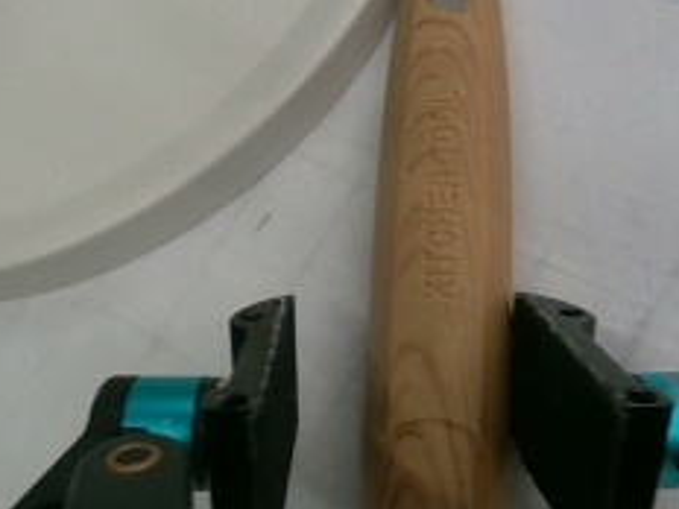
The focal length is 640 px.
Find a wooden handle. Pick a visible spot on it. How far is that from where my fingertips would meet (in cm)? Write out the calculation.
Where the fingertips would meet: at (389, 361), depth ≈ 11.2 cm
Wooden handle: at (437, 384), depth ≈ 9.9 cm
Forward = object depth - fingertip depth = 9.9 - 11.2 = -1.3 cm
Right of the fingertips ≈ 0.6 cm
Down from the fingertips ≈ 0.3 cm
Straight-line distance = √(forward² + right² + down²) = √((-1.3)² + 0.6² + 0.3²) = 1.5 cm
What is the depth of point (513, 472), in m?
0.098
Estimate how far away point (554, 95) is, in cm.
12.3
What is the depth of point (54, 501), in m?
0.070
